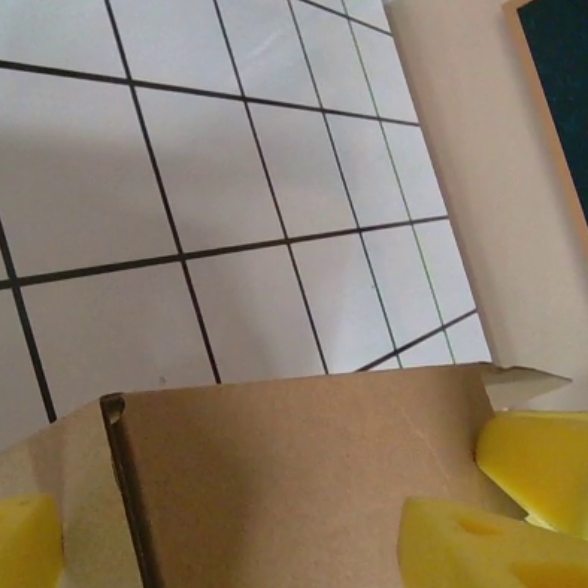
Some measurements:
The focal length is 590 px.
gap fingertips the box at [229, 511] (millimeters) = 2
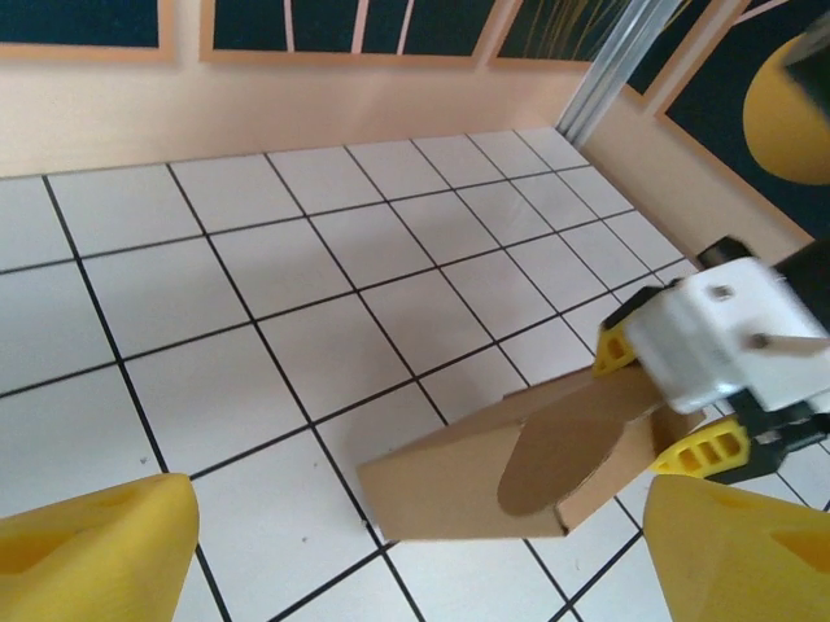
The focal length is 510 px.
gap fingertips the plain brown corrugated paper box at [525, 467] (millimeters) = 143
